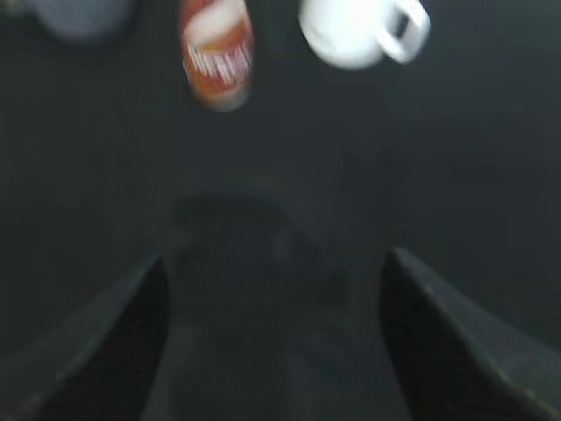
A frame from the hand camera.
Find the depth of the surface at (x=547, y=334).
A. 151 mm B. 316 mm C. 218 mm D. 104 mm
B
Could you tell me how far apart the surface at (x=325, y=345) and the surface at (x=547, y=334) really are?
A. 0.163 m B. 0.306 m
A
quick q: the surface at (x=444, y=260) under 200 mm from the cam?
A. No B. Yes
A
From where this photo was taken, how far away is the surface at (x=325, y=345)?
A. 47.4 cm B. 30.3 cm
B
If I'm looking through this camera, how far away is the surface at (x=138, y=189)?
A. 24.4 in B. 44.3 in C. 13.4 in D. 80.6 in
C
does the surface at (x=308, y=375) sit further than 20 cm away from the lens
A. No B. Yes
B
